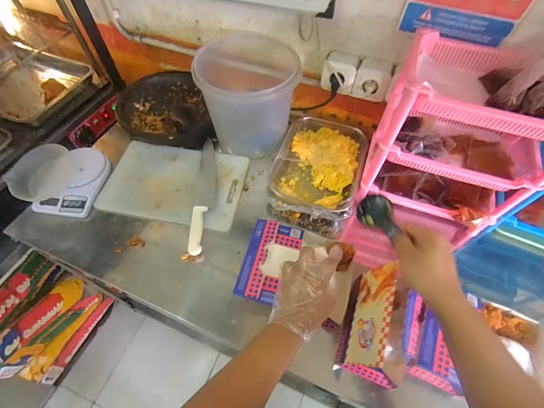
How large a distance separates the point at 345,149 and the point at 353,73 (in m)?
0.18

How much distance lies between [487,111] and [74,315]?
1358 millimetres

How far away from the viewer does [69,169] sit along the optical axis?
2.392 ft

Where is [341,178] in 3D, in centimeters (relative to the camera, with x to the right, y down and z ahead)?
(18.0, -6.5, 74.0)

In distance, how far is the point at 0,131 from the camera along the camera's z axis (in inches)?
31.01

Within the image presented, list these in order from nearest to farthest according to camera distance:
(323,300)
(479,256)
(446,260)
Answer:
(446,260)
(323,300)
(479,256)

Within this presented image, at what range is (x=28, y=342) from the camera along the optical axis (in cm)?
96.8

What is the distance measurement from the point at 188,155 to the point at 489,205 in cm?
76.6

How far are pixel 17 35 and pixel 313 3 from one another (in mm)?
1006

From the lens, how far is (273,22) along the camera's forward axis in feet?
2.33

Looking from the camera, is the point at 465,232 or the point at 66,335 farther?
the point at 66,335

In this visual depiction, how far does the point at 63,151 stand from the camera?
2.424 ft

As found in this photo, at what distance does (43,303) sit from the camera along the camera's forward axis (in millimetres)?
1039

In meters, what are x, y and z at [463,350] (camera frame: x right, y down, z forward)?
(0.226, 0.173, 0.339)

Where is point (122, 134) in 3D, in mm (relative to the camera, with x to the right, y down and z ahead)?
(-481, -225, 926)

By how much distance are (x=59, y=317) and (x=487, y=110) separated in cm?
134.2

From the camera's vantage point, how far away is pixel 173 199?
2.403ft

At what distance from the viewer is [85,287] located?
1080 millimetres

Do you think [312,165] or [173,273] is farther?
[312,165]

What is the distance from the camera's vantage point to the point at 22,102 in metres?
0.90

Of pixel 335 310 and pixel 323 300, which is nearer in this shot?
pixel 323 300

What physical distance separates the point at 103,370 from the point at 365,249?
1.17 m

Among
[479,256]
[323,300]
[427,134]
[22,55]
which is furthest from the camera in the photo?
[22,55]
